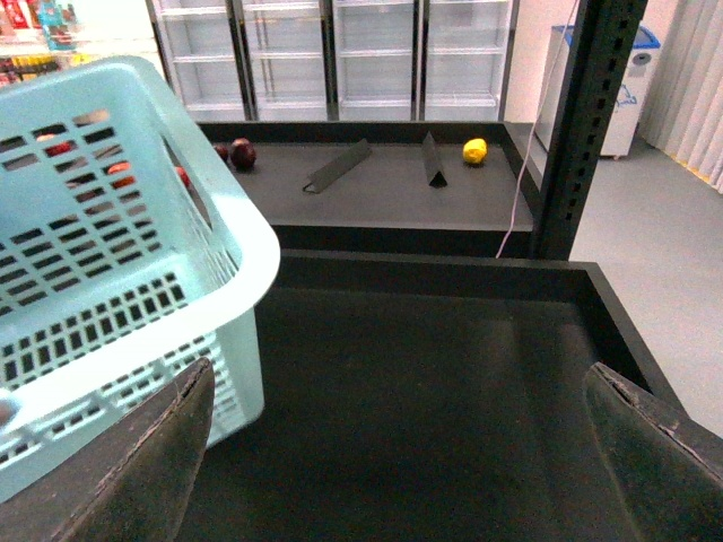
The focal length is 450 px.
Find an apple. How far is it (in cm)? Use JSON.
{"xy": [242, 149], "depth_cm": 134.9}
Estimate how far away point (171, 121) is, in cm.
27.4
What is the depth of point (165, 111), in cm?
28.0
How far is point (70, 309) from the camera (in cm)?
41.9
